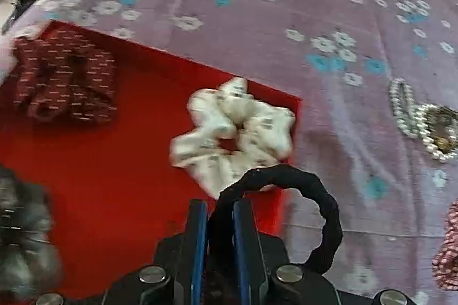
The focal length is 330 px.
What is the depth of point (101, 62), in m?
0.255
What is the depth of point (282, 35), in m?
0.355
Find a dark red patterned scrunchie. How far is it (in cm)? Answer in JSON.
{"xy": [65, 76], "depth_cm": 23.8}
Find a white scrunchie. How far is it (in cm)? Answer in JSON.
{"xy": [264, 143], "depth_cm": 24.0}
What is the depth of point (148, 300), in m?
0.067
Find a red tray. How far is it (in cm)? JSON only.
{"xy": [116, 194], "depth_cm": 23.1}
